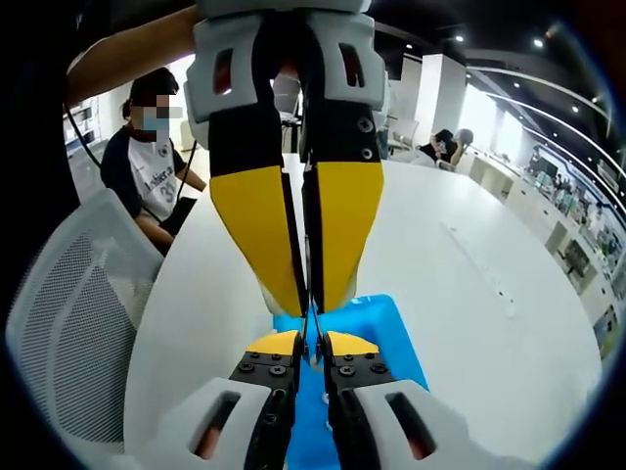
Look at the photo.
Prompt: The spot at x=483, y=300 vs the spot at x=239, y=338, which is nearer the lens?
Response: The spot at x=239, y=338.

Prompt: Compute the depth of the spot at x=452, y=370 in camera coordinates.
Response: 174 millimetres.

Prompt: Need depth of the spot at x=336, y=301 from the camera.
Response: 63 millimetres.

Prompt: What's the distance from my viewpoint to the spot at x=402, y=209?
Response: 462 millimetres.

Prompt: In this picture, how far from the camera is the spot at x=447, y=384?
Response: 161 millimetres.

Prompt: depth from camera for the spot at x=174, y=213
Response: 720 millimetres.

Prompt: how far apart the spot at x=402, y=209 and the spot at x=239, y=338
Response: 433 millimetres.

